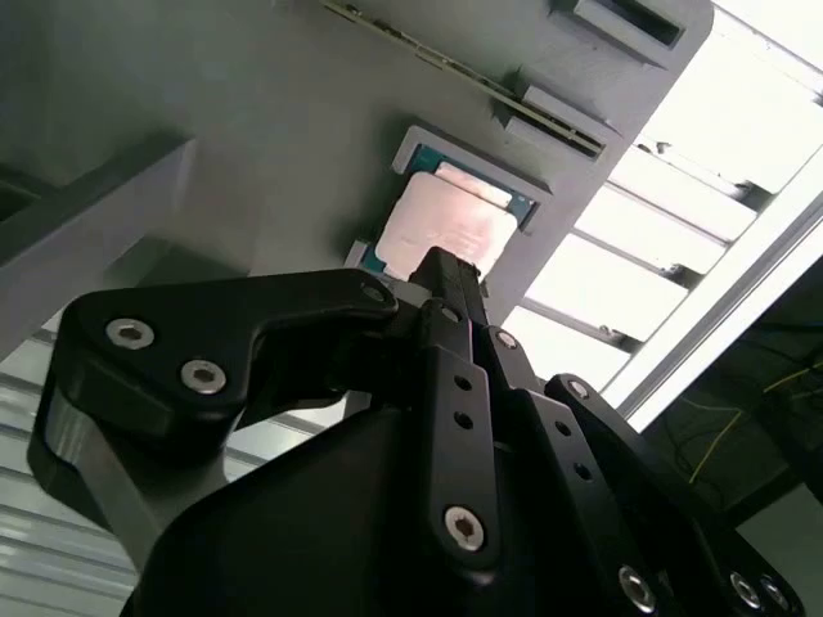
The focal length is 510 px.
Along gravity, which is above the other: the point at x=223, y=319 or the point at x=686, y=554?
point at x=686, y=554

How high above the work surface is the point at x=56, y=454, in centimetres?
13.6

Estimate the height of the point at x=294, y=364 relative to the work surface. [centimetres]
10.9

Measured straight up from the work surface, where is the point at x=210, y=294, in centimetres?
11.4

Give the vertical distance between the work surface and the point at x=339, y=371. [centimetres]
10.3

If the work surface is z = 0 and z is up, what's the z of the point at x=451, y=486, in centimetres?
14.5

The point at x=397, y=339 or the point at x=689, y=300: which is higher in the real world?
point at x=397, y=339

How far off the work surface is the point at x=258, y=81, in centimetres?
0.0

